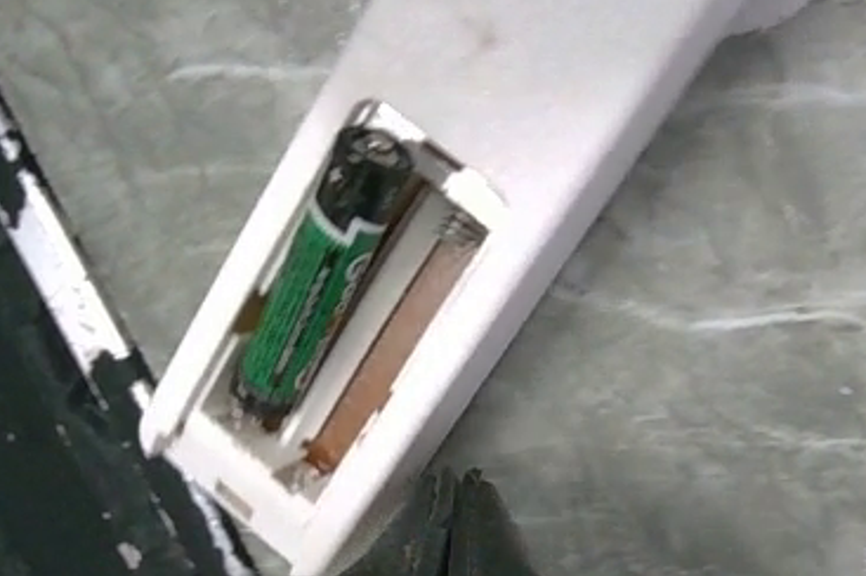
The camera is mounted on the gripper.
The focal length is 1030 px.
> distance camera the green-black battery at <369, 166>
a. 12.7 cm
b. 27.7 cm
a. 12.7 cm
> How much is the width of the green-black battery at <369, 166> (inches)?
0.4 in.
